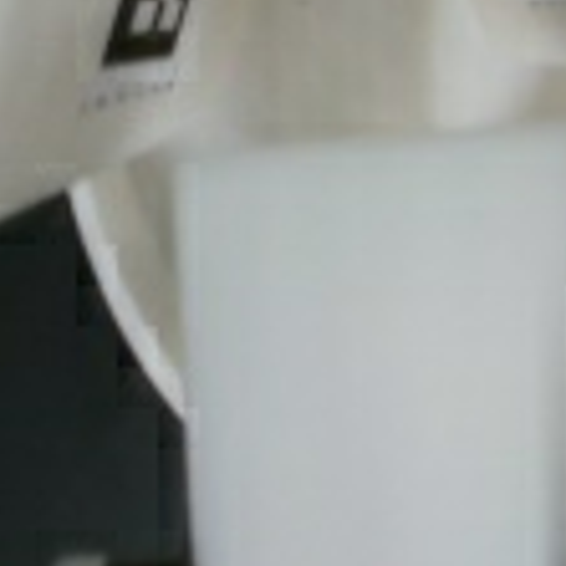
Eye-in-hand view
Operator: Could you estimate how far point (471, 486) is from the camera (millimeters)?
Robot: 81mm
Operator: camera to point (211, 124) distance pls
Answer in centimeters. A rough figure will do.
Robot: 16cm
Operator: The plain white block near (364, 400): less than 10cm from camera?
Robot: Yes
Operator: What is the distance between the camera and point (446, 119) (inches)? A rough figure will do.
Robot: 6in
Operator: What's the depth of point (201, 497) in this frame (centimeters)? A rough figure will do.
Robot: 8cm
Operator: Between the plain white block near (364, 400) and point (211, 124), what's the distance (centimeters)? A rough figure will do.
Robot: 8cm
